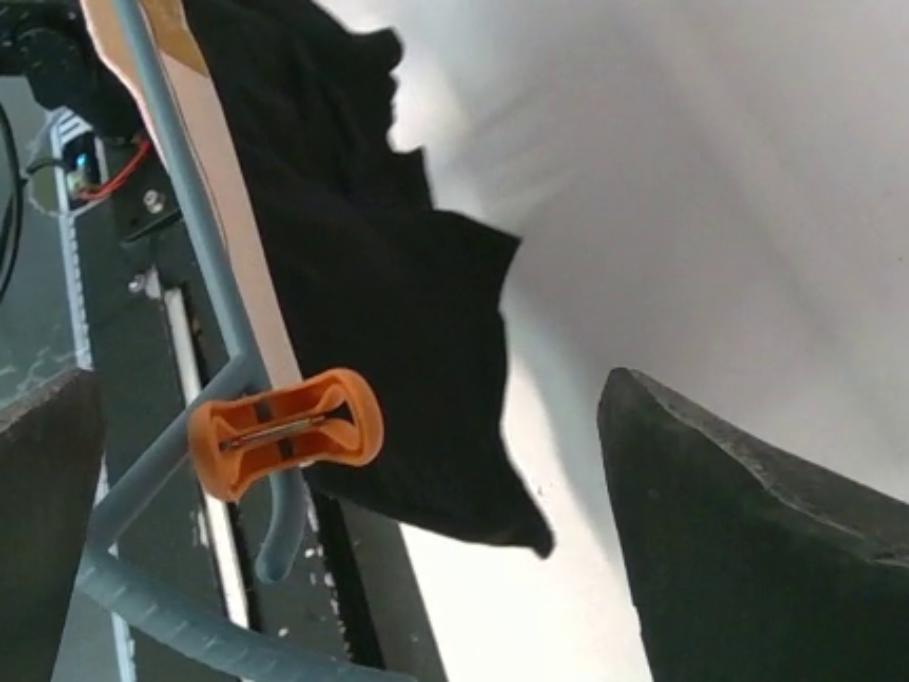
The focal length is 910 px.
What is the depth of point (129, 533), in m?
0.492
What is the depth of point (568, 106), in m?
0.474
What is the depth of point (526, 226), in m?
0.459
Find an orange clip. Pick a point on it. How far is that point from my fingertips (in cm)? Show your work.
Where the fingertips would meet: pixel (351, 387), depth ~ 14.9 cm
Orange clip: pixel (300, 425), depth ~ 15.8 cm
Forward = object depth - fingertip depth = 15.8 - 14.9 = 0.9 cm
Right of the fingertips ~ -0.9 cm
Down from the fingertips ~ 0.8 cm
Total distance = sqrt(forward**2 + right**2 + down**2) = sqrt(0.9**2 + (-0.9)**2 + 0.8**2) = 1.5 cm
